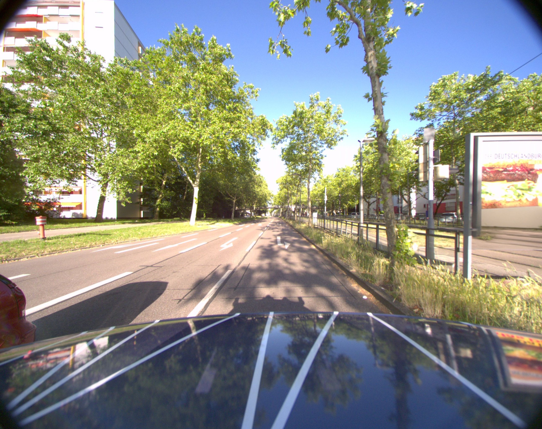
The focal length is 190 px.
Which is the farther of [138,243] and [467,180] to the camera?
[138,243]

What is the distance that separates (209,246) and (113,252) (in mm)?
4536

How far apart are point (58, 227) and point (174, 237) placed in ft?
32.4

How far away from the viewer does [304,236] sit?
40.7ft

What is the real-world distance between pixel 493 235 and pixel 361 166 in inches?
207

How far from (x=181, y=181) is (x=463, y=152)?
38275mm

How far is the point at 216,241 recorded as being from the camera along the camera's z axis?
1271 centimetres

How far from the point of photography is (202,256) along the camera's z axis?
8195mm

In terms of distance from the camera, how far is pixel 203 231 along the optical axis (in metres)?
20.5

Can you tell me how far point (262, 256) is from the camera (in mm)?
7812

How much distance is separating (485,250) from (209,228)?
72.2ft

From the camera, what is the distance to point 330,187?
5078 centimetres

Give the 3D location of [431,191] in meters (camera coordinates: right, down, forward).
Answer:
(4.60, -0.72, 5.48)

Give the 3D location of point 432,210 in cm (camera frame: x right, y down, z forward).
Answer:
(460, -18, 548)

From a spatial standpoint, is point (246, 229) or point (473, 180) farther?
point (246, 229)

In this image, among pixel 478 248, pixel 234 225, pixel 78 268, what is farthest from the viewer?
pixel 234 225

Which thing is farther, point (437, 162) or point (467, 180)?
point (437, 162)

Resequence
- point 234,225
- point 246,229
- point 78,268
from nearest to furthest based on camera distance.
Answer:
point 78,268 < point 246,229 < point 234,225

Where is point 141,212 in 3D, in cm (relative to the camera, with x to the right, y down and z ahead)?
(-2863, -81, 4179)

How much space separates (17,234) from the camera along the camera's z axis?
40.6 ft

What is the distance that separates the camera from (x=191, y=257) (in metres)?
8.12

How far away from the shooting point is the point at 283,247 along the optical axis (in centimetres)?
964

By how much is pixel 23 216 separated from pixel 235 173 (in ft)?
66.7
